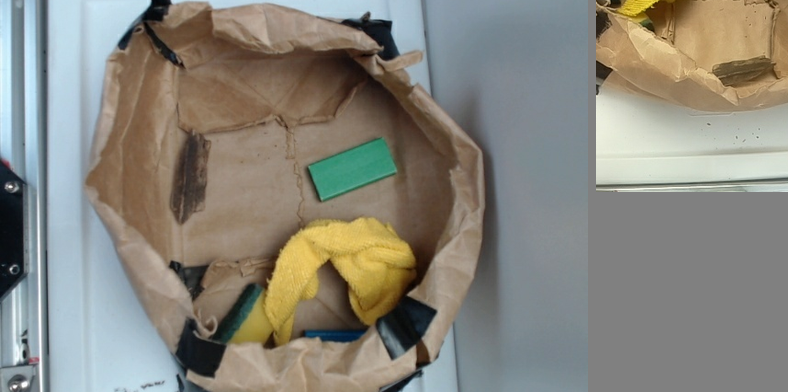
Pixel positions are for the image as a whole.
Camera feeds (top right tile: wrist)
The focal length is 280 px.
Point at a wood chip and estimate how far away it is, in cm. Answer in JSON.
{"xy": [743, 71], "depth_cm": 28.8}
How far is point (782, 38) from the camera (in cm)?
29.7
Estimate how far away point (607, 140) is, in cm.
29.2
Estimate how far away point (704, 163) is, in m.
0.29
